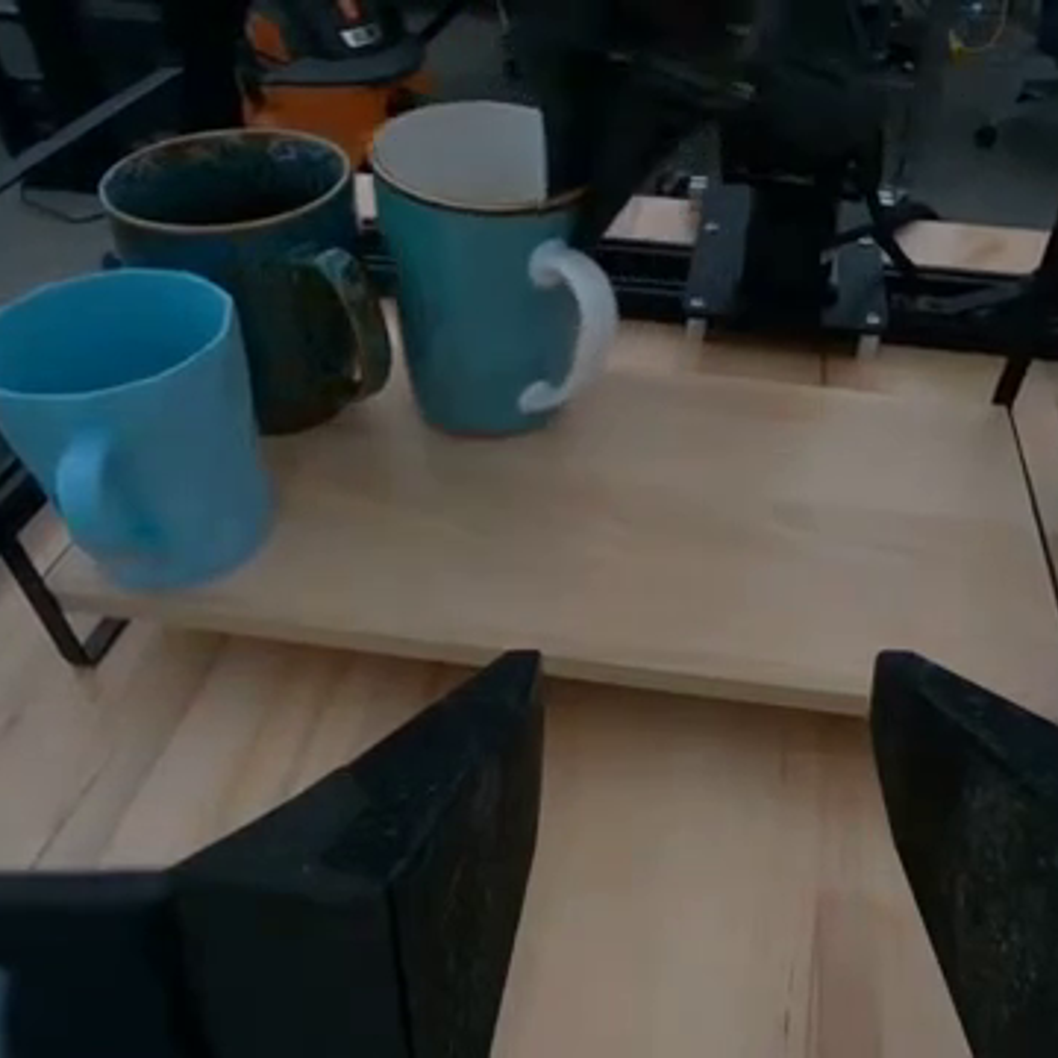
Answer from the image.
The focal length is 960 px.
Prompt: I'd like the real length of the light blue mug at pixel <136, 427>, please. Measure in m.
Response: 0.120m.

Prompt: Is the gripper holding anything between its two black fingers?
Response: No, it's empty

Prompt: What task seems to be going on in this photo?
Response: Placing or picking up mugs on a wooden shelf

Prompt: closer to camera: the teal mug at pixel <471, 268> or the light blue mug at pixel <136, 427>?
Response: The light blue mug.

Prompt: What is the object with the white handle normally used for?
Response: Holding hot drinks

